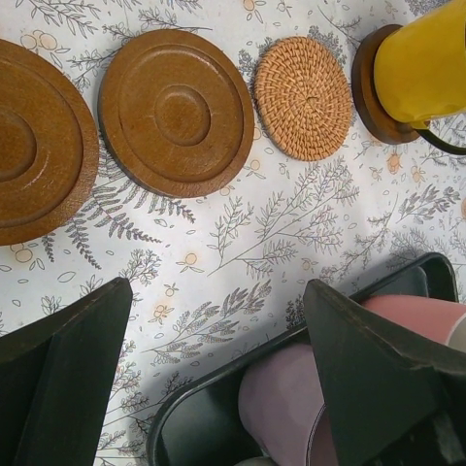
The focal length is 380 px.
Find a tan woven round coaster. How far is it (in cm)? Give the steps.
Position in the image: (303, 97)
Endpoints: (283, 39), (323, 158)
Apparent size = sqrt((323 - 283)^2 + (158 - 39)^2) = 126 px
Physical size: about 9.9 cm
Depth = focal length * physical size / apparent size = 380 * 9.9 / 126 = 29.9 cm
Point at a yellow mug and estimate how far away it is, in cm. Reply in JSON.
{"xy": [442, 58], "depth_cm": 27.7}
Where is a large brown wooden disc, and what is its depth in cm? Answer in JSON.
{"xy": [1, 141], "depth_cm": 20.4}
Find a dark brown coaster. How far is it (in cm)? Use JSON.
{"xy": [368, 82], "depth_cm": 33.4}
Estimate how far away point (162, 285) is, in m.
0.260
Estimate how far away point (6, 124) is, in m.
0.204
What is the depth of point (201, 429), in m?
0.276
